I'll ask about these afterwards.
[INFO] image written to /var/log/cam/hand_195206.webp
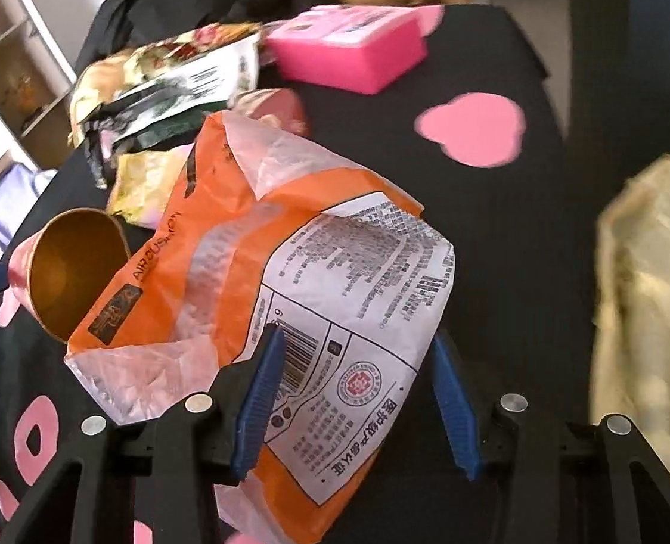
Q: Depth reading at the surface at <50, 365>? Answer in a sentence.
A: The camera is separated from the surface at <50, 365> by 18 cm.
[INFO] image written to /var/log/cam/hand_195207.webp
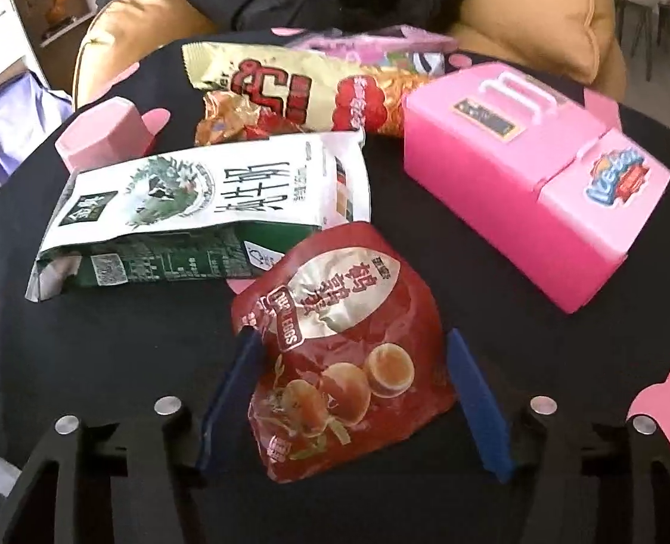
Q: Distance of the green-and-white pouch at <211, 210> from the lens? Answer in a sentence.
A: Measured from the camera, the green-and-white pouch at <211, 210> is 13 cm away.
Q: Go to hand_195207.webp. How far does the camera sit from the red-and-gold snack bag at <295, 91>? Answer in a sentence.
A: The camera sees the red-and-gold snack bag at <295, 91> at a depth of 16 cm.
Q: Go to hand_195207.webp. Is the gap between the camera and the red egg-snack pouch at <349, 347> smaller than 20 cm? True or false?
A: True.
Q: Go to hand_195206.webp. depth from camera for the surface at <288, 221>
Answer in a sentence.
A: The surface at <288, 221> appears at a camera distance of 13 cm.
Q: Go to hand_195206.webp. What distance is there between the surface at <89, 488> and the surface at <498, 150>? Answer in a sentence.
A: The distance of the surface at <89, 488> from the surface at <498, 150> is about 21 cm.
